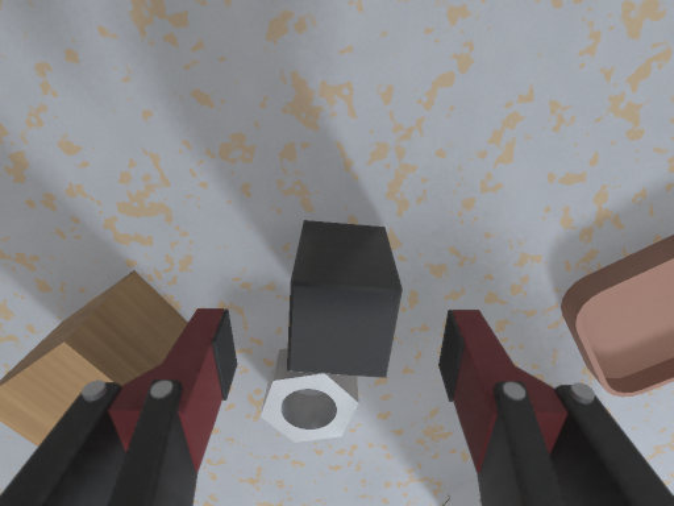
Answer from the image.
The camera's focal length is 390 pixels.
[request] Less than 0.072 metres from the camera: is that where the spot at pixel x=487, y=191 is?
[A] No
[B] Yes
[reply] A
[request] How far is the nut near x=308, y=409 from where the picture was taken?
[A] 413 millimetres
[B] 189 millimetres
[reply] B
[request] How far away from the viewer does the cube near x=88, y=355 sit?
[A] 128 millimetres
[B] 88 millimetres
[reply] A
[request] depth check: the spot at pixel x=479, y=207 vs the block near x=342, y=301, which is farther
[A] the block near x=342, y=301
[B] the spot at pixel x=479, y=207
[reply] B
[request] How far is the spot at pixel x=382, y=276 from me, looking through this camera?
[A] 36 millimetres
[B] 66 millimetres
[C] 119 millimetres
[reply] C
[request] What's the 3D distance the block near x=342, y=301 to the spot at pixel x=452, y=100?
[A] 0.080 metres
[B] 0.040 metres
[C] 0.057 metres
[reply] A
